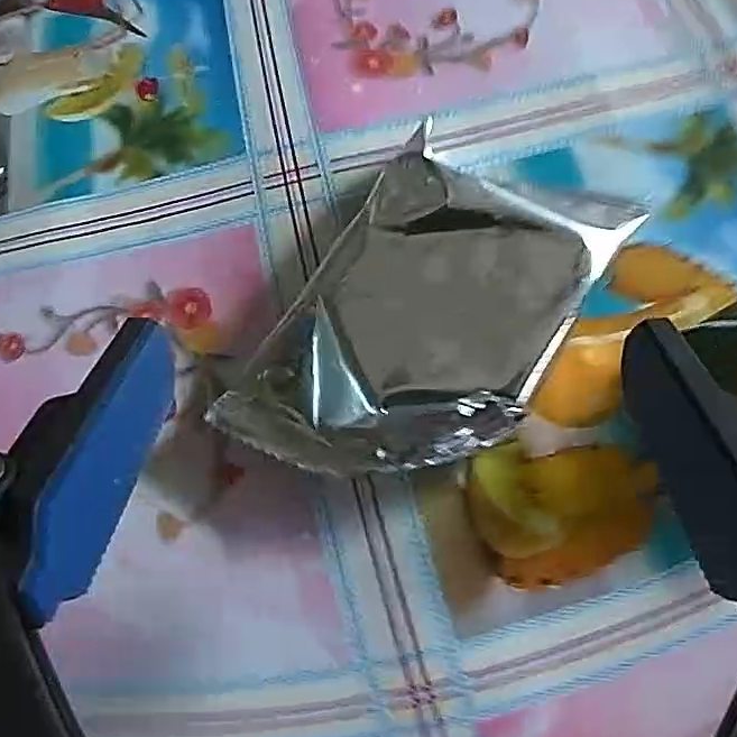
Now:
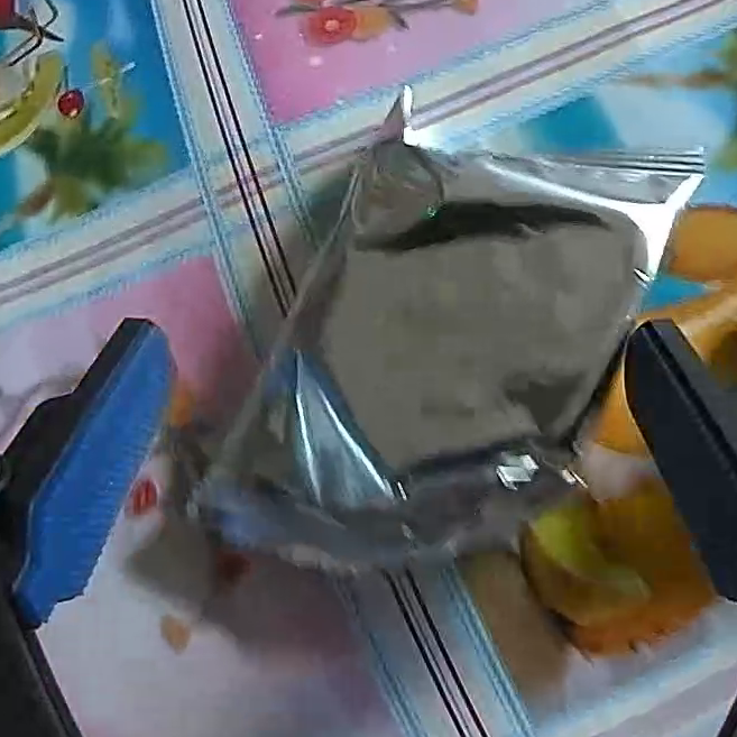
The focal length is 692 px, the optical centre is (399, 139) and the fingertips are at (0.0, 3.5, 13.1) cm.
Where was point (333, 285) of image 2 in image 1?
[350, 256]
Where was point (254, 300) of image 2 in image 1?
[283, 264]
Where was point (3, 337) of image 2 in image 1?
[61, 268]
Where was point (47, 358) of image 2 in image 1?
[99, 290]
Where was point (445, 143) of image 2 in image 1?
[452, 164]
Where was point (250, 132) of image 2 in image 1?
[297, 135]
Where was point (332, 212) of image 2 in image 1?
[356, 205]
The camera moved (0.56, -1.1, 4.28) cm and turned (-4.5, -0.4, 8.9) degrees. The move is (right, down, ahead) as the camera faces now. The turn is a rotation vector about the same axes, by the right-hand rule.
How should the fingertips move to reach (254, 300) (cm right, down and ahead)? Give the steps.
In image 1: (283, 264)
Lens distortion: small
Corrected for the turn = (283, 264) rotated by (4.5, 0.4, -8.9) degrees = (306, 224)
Disparity in y = 224 − 300 = -76 px
Pixels from centre = 224 − 139 = 85 px
Depth = (focal length × move down − pixels from centre × move ahead) ÷ disparity = (692 × (-1.1) − 85 × 4.28) ÷ (-76) = (-761.2 − 363.8) ÷ (-76) = -1125 ÷ (-76) = 14.8 cm
Right of the camera = (x − centre x) × depth ÷ focal length = (254 − 399) × 14.8 ÷ 692 = -3.1 cm
Down from the camera = (y − centre y) × depth ÷ focal length = (300 − 139) × 14.8 ÷ 692 = 3.4 cm
From the fingertips = (right, down, depth) − fingertips = (-3.1, 3.4, 14.8) − (0.0, 3.5, 13.1) = (-3.1, -0.1, 1.7) cm
Between the fingers? no
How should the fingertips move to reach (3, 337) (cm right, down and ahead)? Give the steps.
In image 1: (61, 268)
Lens distortion: too large to triangulate
Depth ≈ 14.8 cm
Right of the camera ≈ -9.9 cm
Down from the camera ≈ 5.0 cm
From the fingertips = (right, down, depth) − fingertips = (-9.9, 5.0, 14.8) − (0.0, 3.5, 13.1) = (-9.9, 1.5, 1.7) cm
Between the fingers? no
